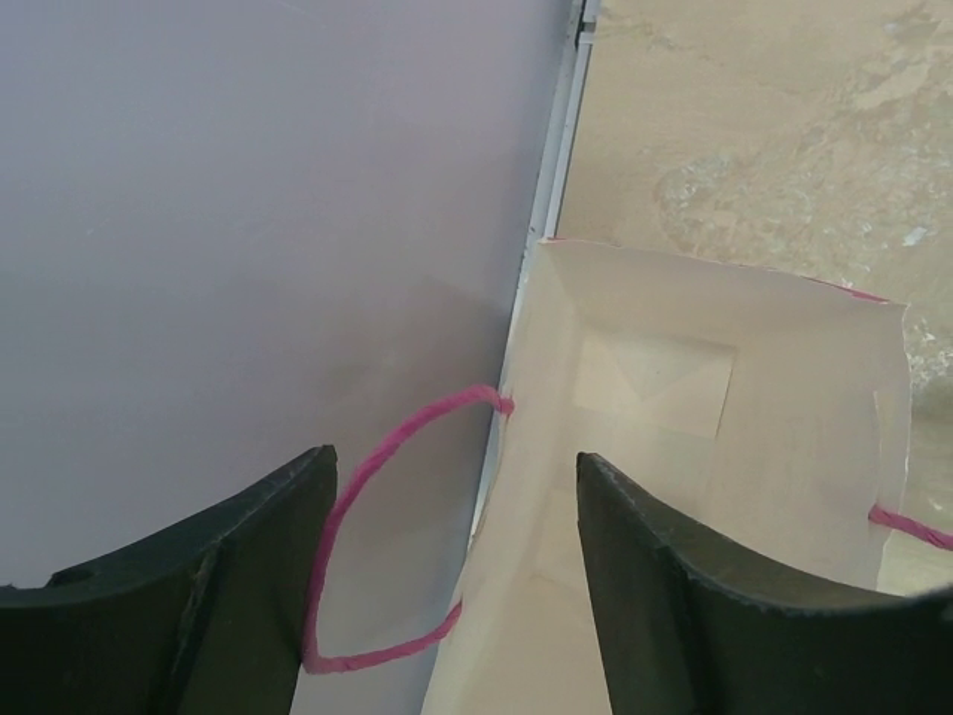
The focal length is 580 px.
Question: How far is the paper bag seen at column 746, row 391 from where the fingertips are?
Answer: 33.7 centimetres

